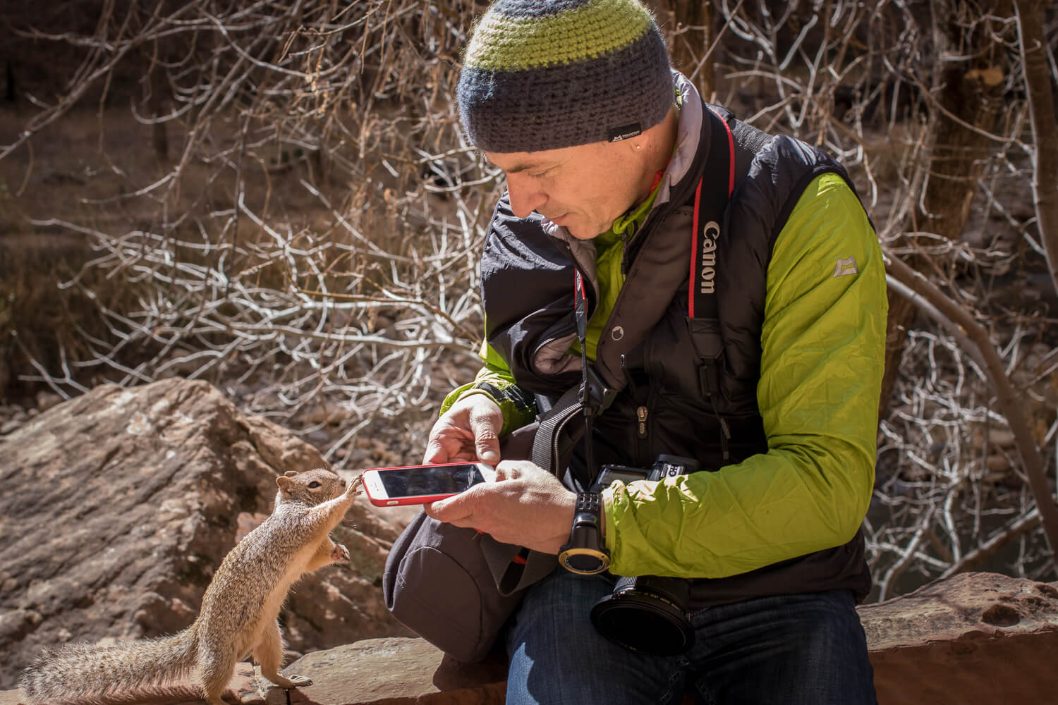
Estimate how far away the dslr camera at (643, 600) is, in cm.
180.4
